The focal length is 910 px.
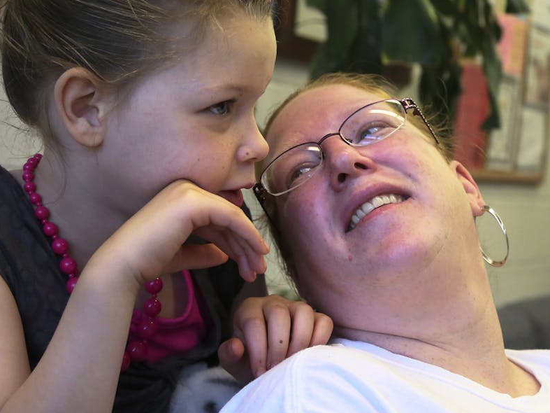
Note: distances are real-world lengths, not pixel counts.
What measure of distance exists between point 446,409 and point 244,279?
1.40 ft

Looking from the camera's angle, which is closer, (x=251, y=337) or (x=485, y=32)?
(x=251, y=337)

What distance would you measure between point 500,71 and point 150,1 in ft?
4.80

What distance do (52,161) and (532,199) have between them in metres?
3.49

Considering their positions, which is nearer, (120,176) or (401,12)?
(120,176)

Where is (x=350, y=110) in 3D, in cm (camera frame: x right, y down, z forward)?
(11, -14, 134)

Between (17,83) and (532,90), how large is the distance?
11.1ft

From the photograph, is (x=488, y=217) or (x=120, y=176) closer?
(x=120, y=176)

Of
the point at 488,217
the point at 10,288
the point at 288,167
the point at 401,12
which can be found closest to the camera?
the point at 10,288

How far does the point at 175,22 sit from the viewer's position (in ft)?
3.47

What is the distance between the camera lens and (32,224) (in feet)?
3.67

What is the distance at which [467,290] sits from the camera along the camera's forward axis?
4.22 feet

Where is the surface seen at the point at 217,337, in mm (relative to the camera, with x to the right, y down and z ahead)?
(-81, 185, 1285)

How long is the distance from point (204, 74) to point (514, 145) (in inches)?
125

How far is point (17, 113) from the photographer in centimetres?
119

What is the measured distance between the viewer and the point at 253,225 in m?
1.06

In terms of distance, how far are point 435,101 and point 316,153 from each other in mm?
1216

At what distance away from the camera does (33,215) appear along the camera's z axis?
113 centimetres

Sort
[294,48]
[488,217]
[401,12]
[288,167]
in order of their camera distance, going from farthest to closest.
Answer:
[488,217] > [294,48] > [401,12] > [288,167]

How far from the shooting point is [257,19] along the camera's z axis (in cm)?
112

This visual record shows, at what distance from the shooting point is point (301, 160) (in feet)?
4.32

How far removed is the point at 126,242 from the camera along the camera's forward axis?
950mm

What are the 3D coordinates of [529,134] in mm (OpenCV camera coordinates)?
(1183, -334, 4159)
